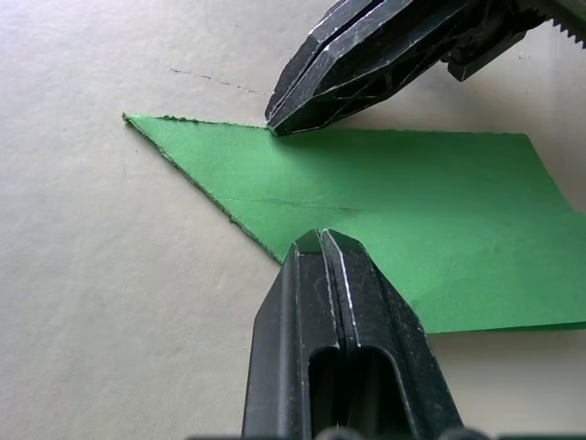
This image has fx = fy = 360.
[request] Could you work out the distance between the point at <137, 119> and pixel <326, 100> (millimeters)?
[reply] 61 millimeters.
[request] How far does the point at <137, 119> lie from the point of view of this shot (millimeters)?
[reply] 117 millimeters.
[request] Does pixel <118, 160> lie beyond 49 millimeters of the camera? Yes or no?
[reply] Yes.
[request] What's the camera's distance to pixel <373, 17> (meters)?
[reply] 0.099 meters.
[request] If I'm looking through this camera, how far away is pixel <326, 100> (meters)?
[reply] 0.112 meters.
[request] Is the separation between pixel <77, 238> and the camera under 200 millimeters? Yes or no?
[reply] Yes.
